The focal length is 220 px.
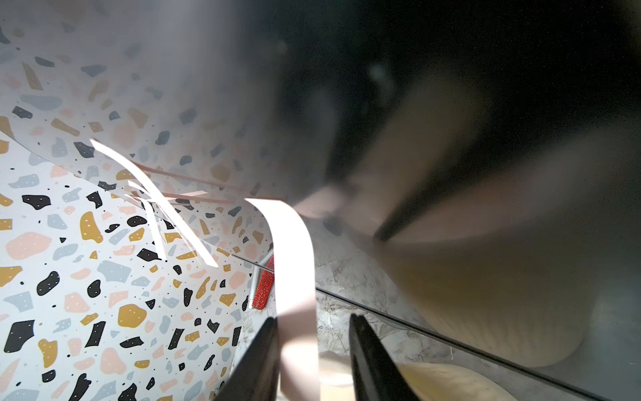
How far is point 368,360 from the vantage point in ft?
0.226

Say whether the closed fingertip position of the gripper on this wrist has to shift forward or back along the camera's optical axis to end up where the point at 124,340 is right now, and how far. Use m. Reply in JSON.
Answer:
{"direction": "forward", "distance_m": 0.492}

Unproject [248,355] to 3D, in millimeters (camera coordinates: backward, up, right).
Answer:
(-71, -46, -21)

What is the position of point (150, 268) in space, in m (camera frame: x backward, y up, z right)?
(-0.638, -0.186, -0.473)

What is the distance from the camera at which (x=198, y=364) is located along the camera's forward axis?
27.37 inches

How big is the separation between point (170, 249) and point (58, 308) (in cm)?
24.1

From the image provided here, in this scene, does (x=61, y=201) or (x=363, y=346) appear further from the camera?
(x=61, y=201)

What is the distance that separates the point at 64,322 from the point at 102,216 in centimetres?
23.7

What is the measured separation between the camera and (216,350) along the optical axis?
0.734 m

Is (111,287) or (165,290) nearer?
(111,287)

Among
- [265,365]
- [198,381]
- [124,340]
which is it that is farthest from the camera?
[198,381]

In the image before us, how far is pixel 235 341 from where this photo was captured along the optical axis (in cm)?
77.7

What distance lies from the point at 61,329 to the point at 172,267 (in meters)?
0.239

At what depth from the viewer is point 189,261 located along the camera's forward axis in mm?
707

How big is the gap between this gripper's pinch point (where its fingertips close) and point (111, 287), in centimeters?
73.9

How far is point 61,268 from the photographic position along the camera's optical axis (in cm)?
52.5

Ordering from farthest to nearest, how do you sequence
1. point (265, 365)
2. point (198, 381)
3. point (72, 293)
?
point (198, 381), point (72, 293), point (265, 365)

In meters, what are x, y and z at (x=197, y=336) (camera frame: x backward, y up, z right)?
(-0.701, -0.402, -0.370)

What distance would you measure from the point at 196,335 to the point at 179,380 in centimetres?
11.2

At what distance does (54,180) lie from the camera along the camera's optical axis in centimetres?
53.0

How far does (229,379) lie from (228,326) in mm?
838

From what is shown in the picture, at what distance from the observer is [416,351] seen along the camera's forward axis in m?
0.379

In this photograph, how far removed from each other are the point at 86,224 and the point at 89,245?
51mm

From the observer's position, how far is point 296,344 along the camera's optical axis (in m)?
0.074

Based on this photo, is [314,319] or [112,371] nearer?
[314,319]

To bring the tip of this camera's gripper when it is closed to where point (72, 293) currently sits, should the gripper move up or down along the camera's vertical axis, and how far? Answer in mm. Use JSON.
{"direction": "down", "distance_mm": 161}

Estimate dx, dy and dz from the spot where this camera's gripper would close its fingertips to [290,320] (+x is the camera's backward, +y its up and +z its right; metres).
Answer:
(0.020, 0.013, -0.009)
